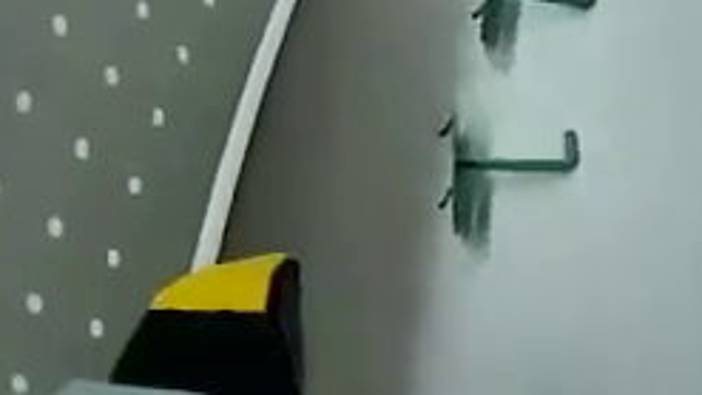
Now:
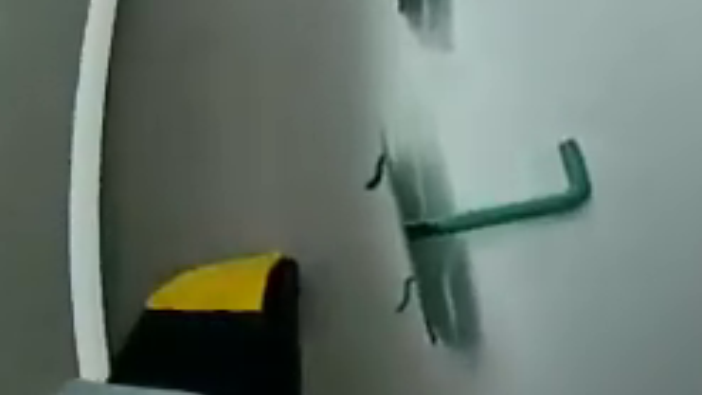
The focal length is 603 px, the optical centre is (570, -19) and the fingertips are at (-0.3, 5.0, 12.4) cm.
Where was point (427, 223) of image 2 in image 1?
[471, 160]
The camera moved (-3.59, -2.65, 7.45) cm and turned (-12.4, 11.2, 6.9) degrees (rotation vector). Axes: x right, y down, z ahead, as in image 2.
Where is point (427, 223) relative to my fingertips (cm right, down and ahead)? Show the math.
Match in image 1: (471, 160)
Lens distortion: large, but it has little effect on this depth
Without the rotation = (471, 160) rotated by (12.4, -11.2, -6.9) degrees = (366, 47)
Shift in y = 47 - 223 = -176 px
Pixels from centre = 47 - (-19) = 66 px
Depth = (focal length × move down - pixels from centre × move ahead) / shift = (603 × (-2.65) - 66 × 7.45) / (-176) = (-1597.95 - 491.7) / (-176) = -2089.65 / (-176) = 11.9 cm
Right of the camera ≈ -3.1 cm
Down from the camera ≈ 5.2 cm
Offset = (right, down, depth) - fingertips = (-3.1, 5.2, 11.9) - (-0.3, 5.0, 12.4) = (-2.8, 0.2, -0.5) cm
Is that point where the fingertips would close? maybe
